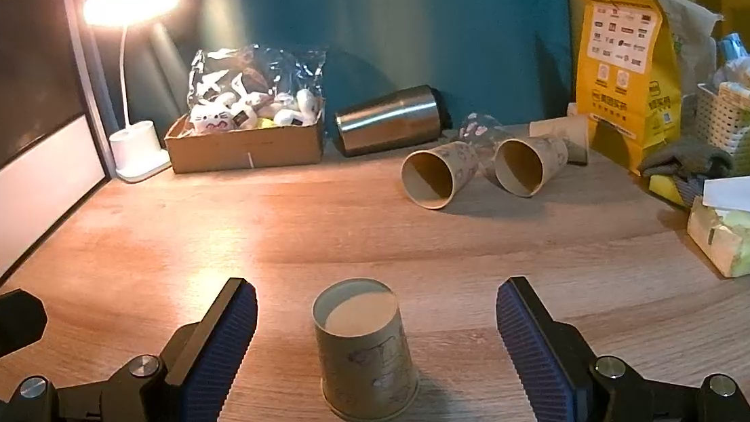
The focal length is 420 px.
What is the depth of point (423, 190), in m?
0.514
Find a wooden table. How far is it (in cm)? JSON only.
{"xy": [586, 264], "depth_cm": 36.4}
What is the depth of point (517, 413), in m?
0.239
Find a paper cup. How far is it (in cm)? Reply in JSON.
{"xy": [366, 352], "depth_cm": 22.8}
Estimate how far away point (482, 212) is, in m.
0.471
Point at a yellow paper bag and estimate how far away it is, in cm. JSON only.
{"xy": [624, 67], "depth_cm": 46.9}
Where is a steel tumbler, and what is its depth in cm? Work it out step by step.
Location: (388, 119)
Edges: (383, 96), (396, 149)
Apparent size = sqrt((396 - 383)^2 + (149 - 96)^2) = 55 px
Real size: about 8.4 cm
Depth = focal length * real size / apparent size = 420 * 8.4 / 55 = 64.1 cm
